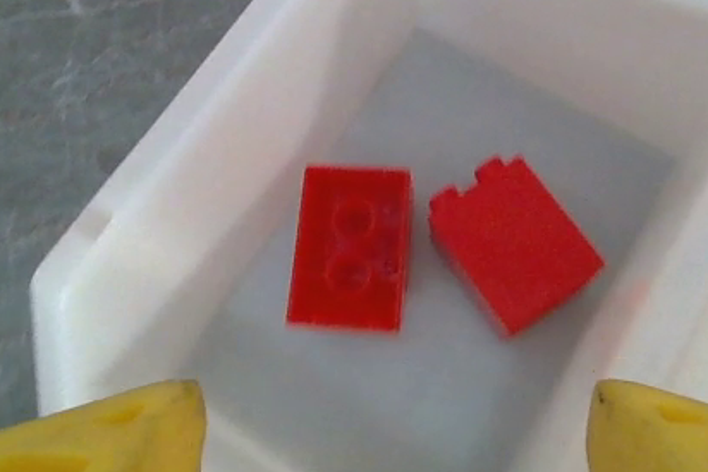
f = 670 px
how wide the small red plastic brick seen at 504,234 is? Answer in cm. about 3.3 cm
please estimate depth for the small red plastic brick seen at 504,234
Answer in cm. about 18.2 cm
